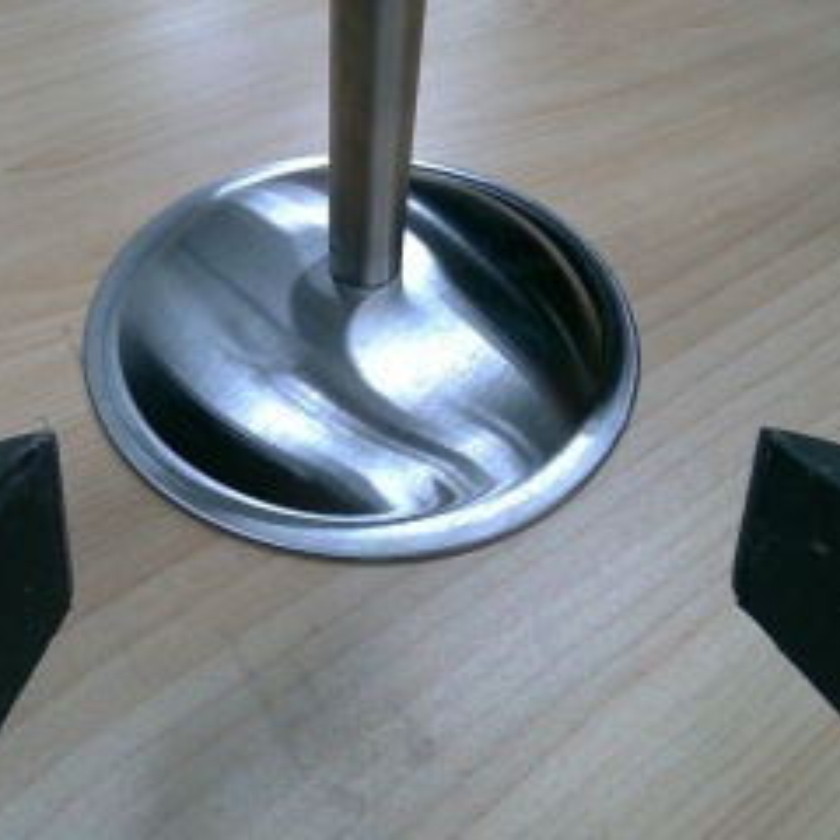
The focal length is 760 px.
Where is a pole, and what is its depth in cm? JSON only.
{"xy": [372, 124], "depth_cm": 15.6}
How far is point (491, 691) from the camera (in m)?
0.15
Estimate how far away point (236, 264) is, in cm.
21.5
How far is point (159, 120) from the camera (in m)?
0.27
